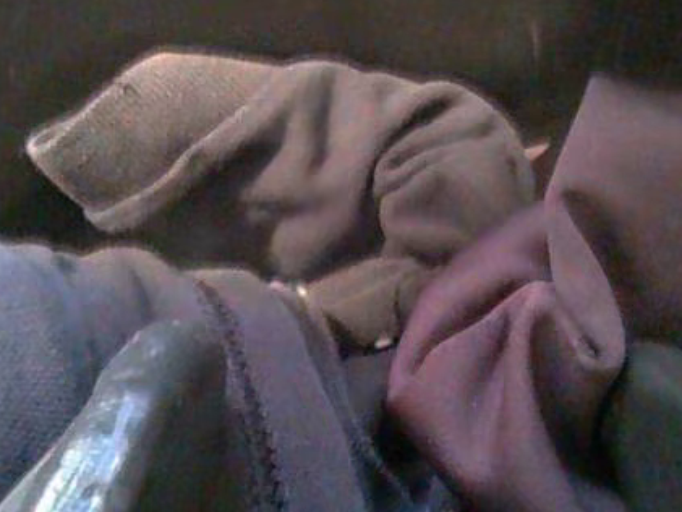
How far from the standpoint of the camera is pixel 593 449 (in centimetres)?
9.2

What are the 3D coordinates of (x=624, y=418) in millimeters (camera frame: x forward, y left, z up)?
(88, -38, -22)

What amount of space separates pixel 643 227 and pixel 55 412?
0.286 feet

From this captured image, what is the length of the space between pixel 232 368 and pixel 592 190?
6.2cm

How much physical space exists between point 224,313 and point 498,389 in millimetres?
48

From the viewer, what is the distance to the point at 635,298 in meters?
0.098

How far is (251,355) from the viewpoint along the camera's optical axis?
0.105 metres

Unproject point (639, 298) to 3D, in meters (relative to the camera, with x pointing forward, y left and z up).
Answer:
(0.098, -0.045, -0.006)

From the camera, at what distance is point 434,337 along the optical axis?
0.335 ft

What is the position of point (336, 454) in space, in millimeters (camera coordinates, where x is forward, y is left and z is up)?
(96, 1, -29)

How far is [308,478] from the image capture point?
0.093m

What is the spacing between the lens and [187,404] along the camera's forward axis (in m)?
0.082

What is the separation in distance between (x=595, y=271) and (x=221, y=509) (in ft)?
0.201

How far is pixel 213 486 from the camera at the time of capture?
0.085 m

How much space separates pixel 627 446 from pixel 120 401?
2.57 inches

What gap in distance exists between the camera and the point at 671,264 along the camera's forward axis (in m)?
0.099

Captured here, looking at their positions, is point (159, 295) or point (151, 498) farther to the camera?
point (159, 295)

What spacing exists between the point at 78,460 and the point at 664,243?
85mm

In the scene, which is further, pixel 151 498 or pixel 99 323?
pixel 99 323

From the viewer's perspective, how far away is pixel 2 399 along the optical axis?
0.268ft
